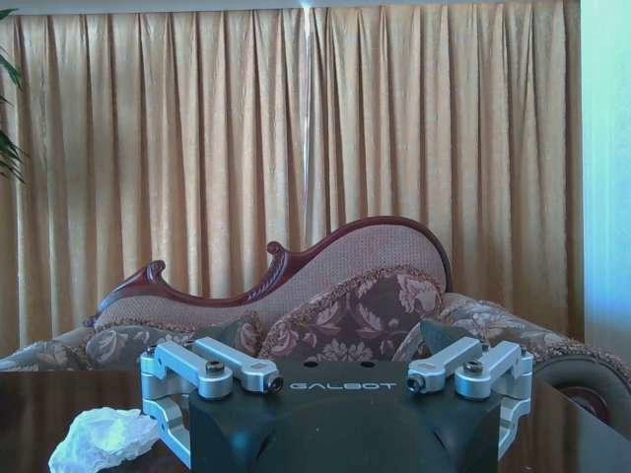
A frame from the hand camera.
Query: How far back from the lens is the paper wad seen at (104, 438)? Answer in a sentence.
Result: The paper wad seen at (104, 438) is at a depth of 37.2 cm.
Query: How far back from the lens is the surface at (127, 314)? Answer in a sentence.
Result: The surface at (127, 314) is at a depth of 166.8 cm.
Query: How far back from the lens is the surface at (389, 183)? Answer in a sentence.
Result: The surface at (389, 183) is at a depth of 234.1 cm.
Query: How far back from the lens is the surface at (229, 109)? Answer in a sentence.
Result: The surface at (229, 109) is at a depth of 230.7 cm.
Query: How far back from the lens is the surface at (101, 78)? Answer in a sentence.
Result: The surface at (101, 78) is at a depth of 230.3 cm.
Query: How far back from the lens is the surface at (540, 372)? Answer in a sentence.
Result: The surface at (540, 372) is at a depth of 90.9 cm.
